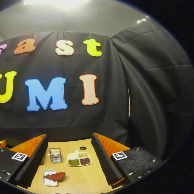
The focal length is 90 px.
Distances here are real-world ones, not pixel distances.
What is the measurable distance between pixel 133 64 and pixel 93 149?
0.904 m

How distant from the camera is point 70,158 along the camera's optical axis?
1.307ft

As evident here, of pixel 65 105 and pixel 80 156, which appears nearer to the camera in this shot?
pixel 80 156

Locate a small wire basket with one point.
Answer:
(55, 155)

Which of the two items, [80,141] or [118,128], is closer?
[80,141]

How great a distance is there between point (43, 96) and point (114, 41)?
1093 millimetres

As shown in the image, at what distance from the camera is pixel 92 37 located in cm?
82.3

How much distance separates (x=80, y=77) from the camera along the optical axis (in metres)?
0.722

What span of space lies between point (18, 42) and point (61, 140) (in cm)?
121.4

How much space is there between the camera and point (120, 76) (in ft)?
2.746

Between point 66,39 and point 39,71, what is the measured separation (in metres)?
0.507

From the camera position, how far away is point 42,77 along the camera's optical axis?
57.2 centimetres

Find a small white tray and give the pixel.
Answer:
(49,181)

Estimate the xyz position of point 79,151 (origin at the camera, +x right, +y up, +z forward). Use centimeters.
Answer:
(-8.9, -44.4, 50.0)

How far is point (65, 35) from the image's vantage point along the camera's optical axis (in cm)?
67.3

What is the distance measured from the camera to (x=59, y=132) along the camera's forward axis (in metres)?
0.620

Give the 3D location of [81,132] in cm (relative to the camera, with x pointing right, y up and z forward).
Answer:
(-11.5, -36.3, 70.5)

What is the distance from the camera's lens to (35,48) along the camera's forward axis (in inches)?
20.70

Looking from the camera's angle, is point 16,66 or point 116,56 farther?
point 116,56
